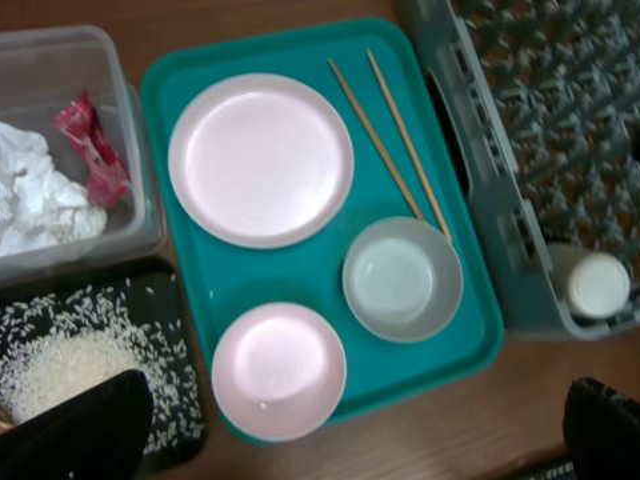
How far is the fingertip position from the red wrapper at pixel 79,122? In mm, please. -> Distance from the claw tips to the red wrapper at pixel 79,122 is estimated at 441 millimetres.
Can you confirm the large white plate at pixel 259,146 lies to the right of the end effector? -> no
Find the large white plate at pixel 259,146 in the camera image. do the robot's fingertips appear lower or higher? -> The robot's fingertips are lower in the camera image.
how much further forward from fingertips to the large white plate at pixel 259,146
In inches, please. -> The approach depth from the fingertips to the large white plate at pixel 259,146 is about 15.2 inches.
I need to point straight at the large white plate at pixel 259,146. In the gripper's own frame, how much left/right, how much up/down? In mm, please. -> To line the gripper up with the large white plate at pixel 259,146 in its own frame, it should move 107 millimetres left and 39 millimetres down.
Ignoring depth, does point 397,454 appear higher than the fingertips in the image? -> No.
